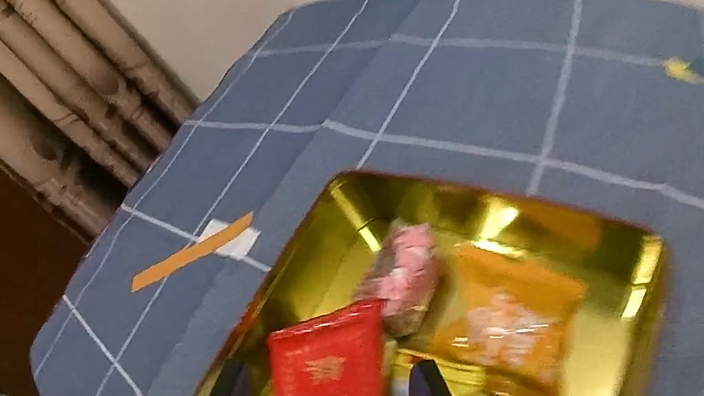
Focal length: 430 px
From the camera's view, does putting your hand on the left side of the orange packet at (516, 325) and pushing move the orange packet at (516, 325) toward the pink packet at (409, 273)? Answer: No.
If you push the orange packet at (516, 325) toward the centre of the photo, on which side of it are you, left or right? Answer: Right.
